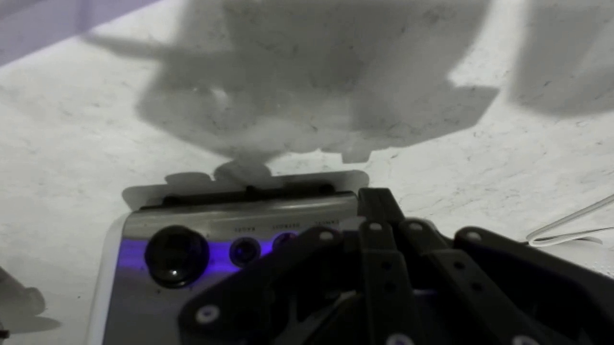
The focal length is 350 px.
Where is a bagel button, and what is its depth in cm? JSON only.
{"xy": [244, 251], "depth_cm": 18.6}
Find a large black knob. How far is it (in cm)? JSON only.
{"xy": [176, 256], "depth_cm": 16.8}
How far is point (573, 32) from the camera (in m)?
0.146
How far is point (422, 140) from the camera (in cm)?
20.5
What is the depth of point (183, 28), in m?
0.124
